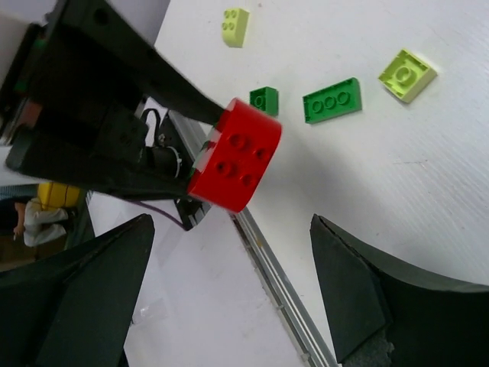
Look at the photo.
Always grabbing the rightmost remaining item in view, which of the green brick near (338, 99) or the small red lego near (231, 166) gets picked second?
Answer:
the small red lego
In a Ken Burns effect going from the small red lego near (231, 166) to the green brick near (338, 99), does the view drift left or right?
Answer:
right
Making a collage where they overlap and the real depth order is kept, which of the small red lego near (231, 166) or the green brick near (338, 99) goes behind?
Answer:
the green brick
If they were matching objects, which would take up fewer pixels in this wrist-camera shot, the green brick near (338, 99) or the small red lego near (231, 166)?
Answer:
the green brick
